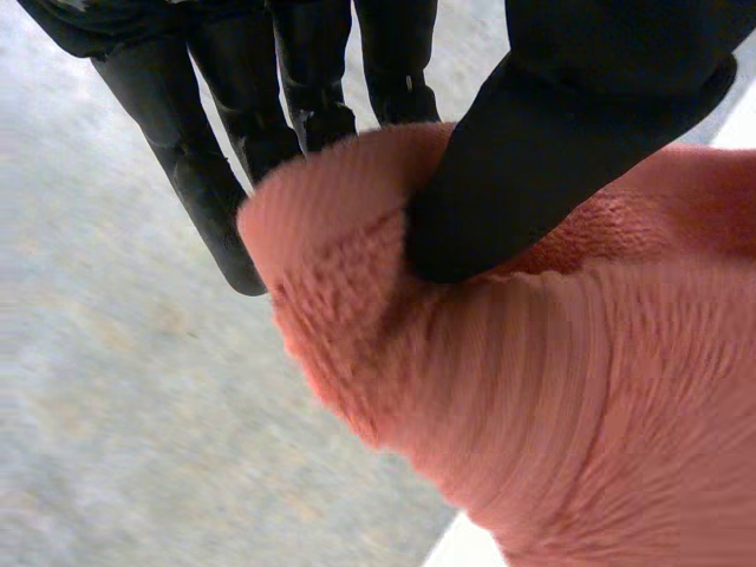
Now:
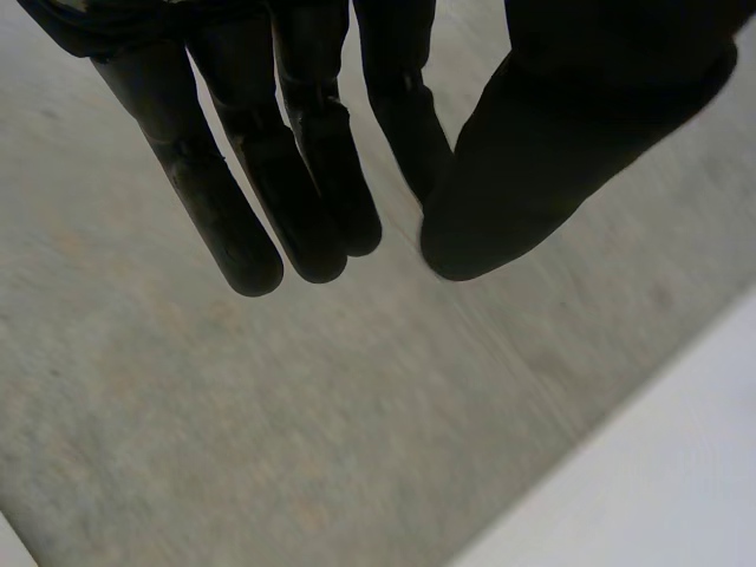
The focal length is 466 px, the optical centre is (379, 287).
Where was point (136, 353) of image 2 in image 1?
[84, 381]
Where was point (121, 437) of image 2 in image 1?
[84, 472]
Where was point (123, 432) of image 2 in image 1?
[86, 467]
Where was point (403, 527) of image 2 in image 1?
[400, 494]
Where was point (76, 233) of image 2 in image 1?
out of view
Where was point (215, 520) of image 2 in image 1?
[205, 534]
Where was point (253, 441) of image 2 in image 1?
[229, 443]
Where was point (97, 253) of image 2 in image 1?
[20, 284]
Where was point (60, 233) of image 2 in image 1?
out of view
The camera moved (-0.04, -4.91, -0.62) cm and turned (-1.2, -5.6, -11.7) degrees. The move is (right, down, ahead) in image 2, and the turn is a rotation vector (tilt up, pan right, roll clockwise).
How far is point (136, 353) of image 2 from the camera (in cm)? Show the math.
Same point in image 1: (84, 381)
Lens distortion: small
Without the rotation = (84, 381) rotated by (1.2, 5.6, 11.7) degrees = (134, 312)
Parallax in y = 312 - 353 = -41 px
Pixels from centre = 312 - 287 = 25 px
Depth = (focal length · move down - pixels from centre · move ahead) / parallax = (466 · (-4.91) - 25 · (-0.62)) / (-41) = (-2288.06 - (-15.5)) / (-41) = -2272.56 / (-41) = 55.4 cm
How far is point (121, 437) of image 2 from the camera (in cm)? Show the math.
Same point in image 1: (84, 472)
Lens distortion: small
Without the rotation = (84, 472) rotated by (1.2, 5.6, 11.7) degrees = (118, 396)
Parallax in y = 396 - 437 = -41 px
Pixels from centre = 396 - 287 = 109 px
Depth = (focal length · move down - pixels from centre · move ahead) / parallax = (466 · (-4.91) - 109 · (-0.62)) / (-41) = (-2288.06 - (-67.58)) / (-41) = -2220.48 / (-41) = 54.2 cm
